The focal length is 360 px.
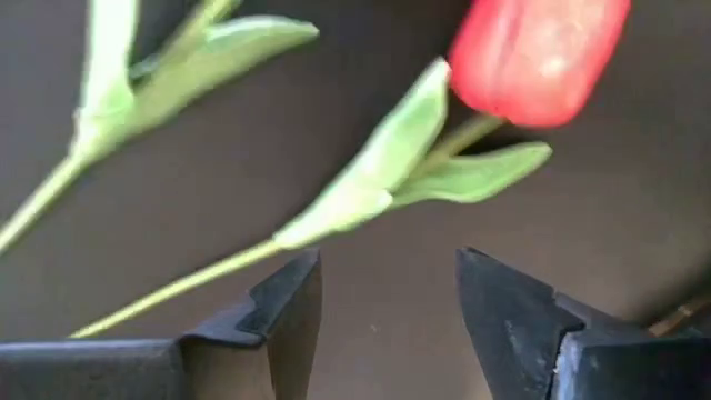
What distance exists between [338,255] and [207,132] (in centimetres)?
7.4

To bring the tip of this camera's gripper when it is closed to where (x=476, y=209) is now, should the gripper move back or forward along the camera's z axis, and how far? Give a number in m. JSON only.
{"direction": "forward", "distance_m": 0.029}

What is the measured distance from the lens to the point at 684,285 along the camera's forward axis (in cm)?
15.2

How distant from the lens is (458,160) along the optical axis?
0.399 feet

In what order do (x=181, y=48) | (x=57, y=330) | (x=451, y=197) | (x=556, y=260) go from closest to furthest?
1. (x=181, y=48)
2. (x=451, y=197)
3. (x=556, y=260)
4. (x=57, y=330)

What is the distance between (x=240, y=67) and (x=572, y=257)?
0.146 m

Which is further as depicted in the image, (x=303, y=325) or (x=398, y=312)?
(x=398, y=312)

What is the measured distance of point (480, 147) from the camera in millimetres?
122

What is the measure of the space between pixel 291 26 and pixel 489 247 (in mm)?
111

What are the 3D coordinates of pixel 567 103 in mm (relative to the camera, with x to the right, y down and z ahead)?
(48, -23, 85)

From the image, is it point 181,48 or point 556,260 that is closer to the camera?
point 181,48

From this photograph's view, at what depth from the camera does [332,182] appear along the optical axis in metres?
0.138

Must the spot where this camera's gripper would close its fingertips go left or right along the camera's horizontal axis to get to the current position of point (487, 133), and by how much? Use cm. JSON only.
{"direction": "right", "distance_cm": 3.1}

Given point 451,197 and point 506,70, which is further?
point 451,197

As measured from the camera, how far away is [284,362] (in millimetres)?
67

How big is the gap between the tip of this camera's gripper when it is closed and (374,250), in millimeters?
49

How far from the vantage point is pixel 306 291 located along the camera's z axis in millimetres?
80

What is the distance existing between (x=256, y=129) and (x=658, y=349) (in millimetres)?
119

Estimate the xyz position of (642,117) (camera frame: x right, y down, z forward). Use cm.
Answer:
(8.7, -2.5, 11.1)

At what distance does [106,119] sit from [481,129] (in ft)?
0.402

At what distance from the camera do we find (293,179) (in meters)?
0.138

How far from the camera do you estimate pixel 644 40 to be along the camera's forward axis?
3.85 inches

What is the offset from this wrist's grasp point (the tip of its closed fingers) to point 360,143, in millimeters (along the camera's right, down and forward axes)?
(-11, -38, 17)

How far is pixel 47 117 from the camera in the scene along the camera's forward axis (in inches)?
5.18

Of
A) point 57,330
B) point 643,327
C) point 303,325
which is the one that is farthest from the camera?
point 57,330

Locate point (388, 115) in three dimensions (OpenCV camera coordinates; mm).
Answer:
(9, -28, 119)

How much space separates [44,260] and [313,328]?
181mm
